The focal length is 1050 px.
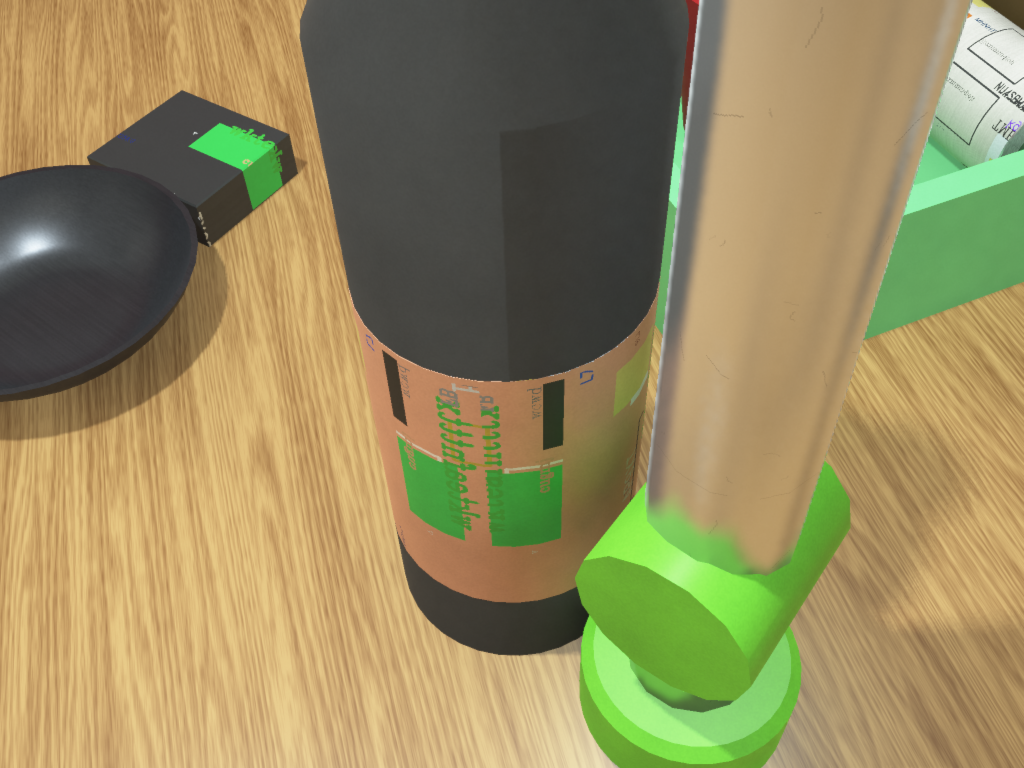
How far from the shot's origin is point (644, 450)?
44.7 centimetres

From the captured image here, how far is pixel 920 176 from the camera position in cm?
55.5

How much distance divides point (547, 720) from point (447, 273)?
19.5 cm

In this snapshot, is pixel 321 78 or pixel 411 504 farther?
pixel 411 504

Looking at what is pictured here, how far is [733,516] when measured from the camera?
0.251m

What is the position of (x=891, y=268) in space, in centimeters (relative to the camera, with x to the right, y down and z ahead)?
(16.3, -5.0, 45.2)

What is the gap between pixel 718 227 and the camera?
0.630ft

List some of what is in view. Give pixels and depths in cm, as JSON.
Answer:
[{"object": "box", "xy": [204, 160], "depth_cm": 53.9}]

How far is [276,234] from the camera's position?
0.542 meters

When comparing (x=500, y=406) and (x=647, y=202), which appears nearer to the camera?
(x=647, y=202)

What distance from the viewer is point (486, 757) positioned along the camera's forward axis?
363mm

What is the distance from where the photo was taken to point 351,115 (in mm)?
222

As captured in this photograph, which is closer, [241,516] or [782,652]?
[782,652]

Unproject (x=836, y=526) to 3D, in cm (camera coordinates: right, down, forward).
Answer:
(9.1, 4.0, 29.5)

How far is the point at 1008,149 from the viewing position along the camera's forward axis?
0.503 m

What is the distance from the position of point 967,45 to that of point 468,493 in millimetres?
380

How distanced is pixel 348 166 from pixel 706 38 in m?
0.093

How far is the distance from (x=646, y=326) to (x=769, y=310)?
89 millimetres
